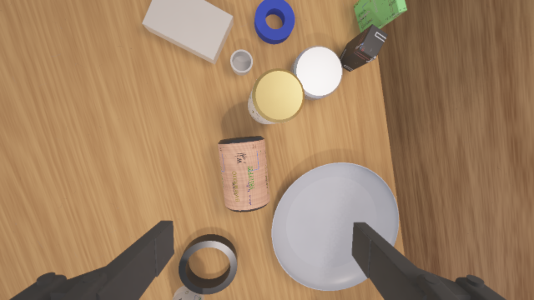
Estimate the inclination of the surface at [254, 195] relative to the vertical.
74°.
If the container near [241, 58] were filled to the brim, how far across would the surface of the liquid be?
1.2 inches.
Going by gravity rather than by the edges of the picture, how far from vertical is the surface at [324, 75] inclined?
90°.
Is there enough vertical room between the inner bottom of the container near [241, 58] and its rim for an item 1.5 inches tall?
No.
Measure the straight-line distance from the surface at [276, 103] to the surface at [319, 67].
5.5 inches.
